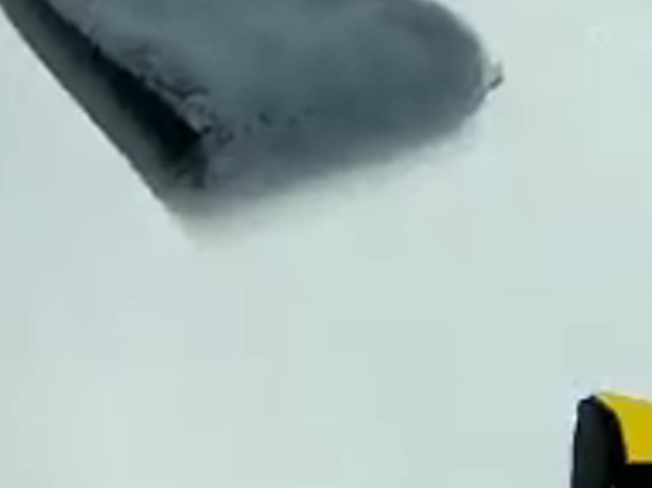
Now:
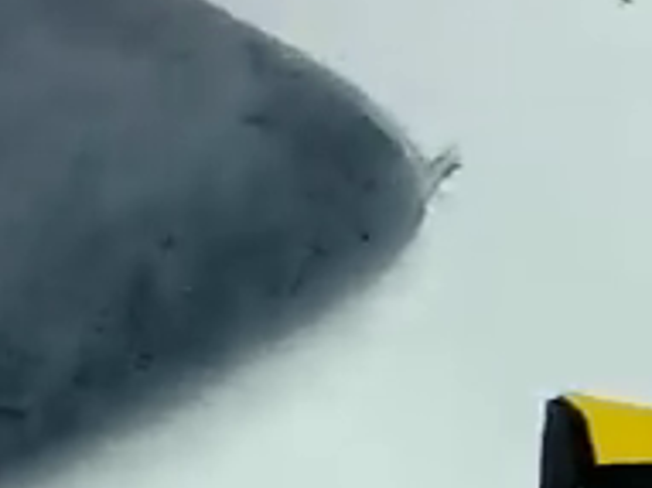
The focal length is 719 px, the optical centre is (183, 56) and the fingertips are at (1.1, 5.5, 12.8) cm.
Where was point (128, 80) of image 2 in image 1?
out of view
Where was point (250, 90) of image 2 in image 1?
[372, 1]
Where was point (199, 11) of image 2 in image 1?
out of view
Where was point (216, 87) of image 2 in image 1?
out of view
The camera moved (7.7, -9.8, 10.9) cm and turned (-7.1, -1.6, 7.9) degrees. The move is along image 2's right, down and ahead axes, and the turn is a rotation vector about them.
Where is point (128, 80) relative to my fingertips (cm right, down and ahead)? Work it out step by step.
In image 1: out of view, so can't triangulate
Depth ~ 26.3 cm
Right of the camera = (x - centre x) * depth / focal length = (128 - 183) * 26.3 / 719 = -2.0 cm
Down from the camera = (y - centre y) * depth / focal length = (80 - 56) * 26.3 / 719 = 0.9 cm
From the fingertips = (right, down, depth) - fingertips = (-2.0, 0.9, 26.3) - (1.1, 5.5, 12.8) = (-3.1, -4.6, 13.5) cm
Would closing now pinch that exact spot? no
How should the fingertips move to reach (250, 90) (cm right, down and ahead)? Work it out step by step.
In image 1: (372, 1)
Lens distortion: small
Without the rotation = (372, 1) rotated by (7.1, 1.6, -7.9) degrees = (382, -118)
Parallax in y = -118 - 90 = -208 px
Pixels from centre = -118 - 56 = -174 px
Depth = (focal length * move down - pixels from centre * move ahead) / parallax = (719 * (-9.8) - (-174) * 10.9) / (-208) = (-7046.2 - (-1896.6)) / (-208) = -5149.6 / (-208) = 24.8 cm
Right of the camera = (x - centre x) * depth / focal length = (250 - 183) * 24.8 / 719 = 2.3 cm
Down from the camera = (y - centre y) * depth / focal length = (90 - 56) * 24.8 / 719 = 1.2 cm
From the fingertips = (right, down, depth) - fingertips = (2.3, 1.2, 24.8) - (1.1, 5.5, 12.8) = (1.2, -4.3, 12.0) cm
Would closing now pinch that exact spot? no
